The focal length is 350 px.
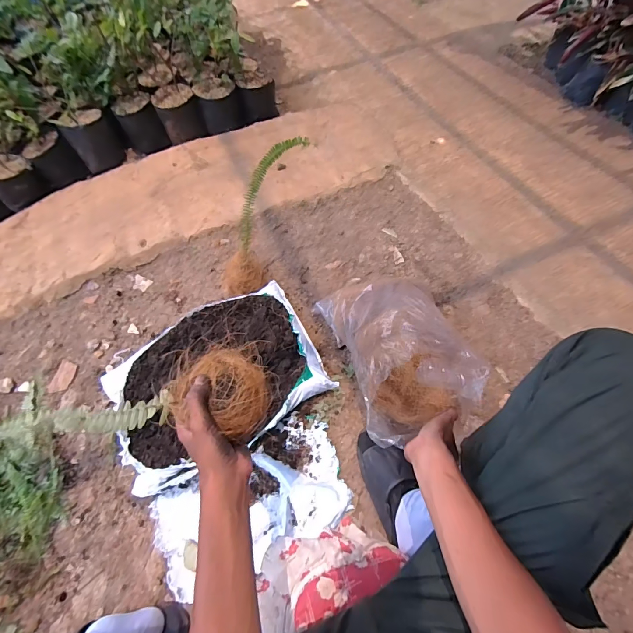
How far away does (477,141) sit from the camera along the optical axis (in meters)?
1.263

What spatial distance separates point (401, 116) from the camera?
1351mm

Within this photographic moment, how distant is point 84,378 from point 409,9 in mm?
2230

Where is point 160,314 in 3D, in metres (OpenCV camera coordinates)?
(-0.441, -0.007, 0.986)

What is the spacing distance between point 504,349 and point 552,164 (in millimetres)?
761

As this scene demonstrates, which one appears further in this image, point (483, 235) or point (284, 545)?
point (483, 235)

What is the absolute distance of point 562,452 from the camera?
402mm

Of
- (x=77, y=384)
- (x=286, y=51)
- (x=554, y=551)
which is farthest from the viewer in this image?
(x=286, y=51)

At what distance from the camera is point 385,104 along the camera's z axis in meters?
1.401

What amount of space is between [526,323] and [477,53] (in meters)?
1.370

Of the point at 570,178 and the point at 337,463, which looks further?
the point at 570,178

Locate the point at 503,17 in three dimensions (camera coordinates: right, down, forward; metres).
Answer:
(0.899, -1.435, 1.672)

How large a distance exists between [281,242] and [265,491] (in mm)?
693

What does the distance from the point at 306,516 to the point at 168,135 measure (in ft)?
4.409

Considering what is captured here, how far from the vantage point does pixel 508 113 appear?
1328 millimetres

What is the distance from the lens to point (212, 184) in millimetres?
1180

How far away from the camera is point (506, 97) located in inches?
54.04

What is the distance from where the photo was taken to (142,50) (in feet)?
4.015

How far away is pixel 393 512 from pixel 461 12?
2286 millimetres

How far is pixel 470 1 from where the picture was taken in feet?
5.964

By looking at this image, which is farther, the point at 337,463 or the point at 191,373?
the point at 337,463

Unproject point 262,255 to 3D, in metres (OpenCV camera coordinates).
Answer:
(-0.163, -0.185, 1.060)

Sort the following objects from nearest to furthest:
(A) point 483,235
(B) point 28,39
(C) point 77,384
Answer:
1. (C) point 77,384
2. (A) point 483,235
3. (B) point 28,39
